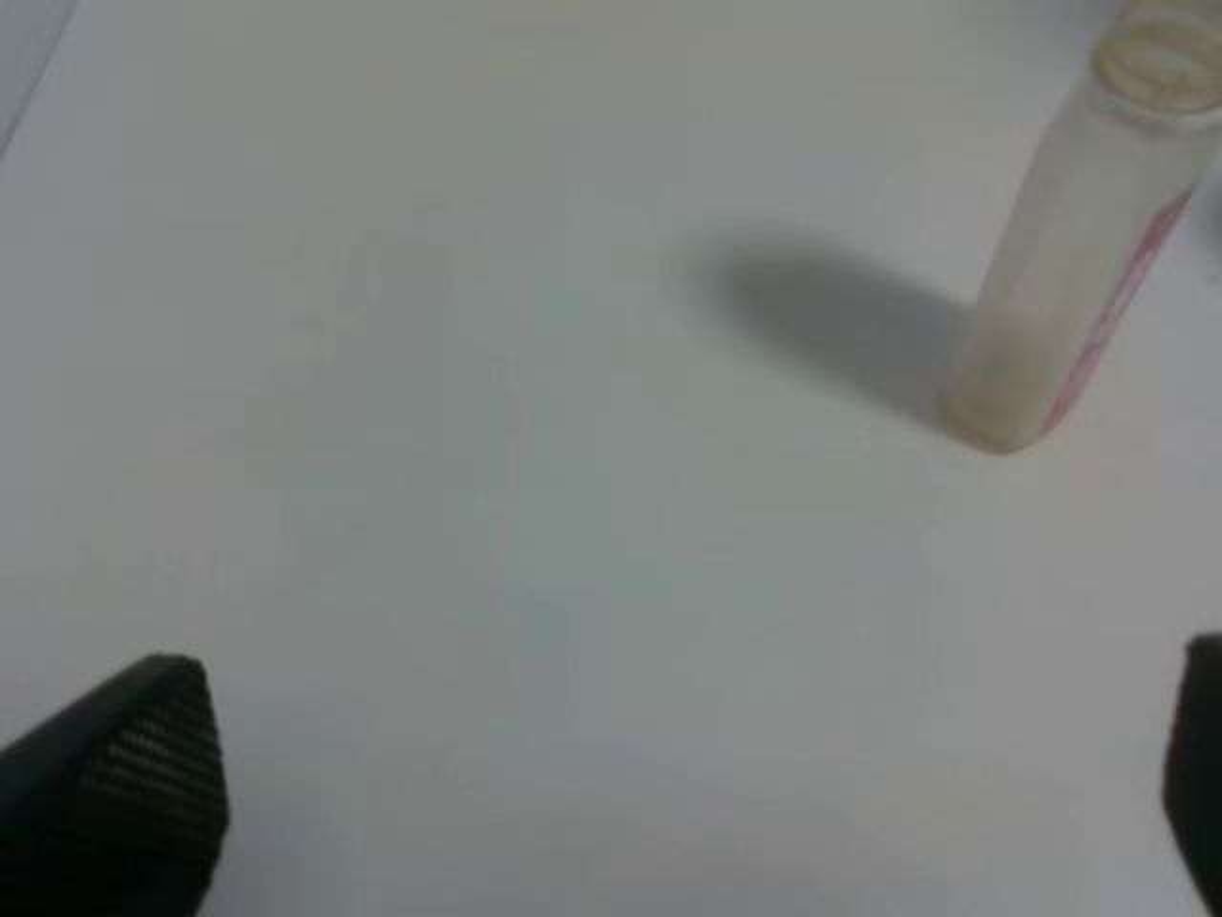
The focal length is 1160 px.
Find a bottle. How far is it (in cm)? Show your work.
Location: (1077, 249)
Opposite edges: (1024, 182), (1157, 257)
Span in pixels = √((1157 − 1024)² + (257 − 182)²) = 153 px
Physical span ≈ 5.0 cm
Depth = focal length × physical span ÷ span in pixels = 1160 × 5.0 ÷ 153 = 37.9 cm
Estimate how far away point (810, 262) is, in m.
0.49
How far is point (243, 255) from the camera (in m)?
0.49
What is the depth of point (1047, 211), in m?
0.35
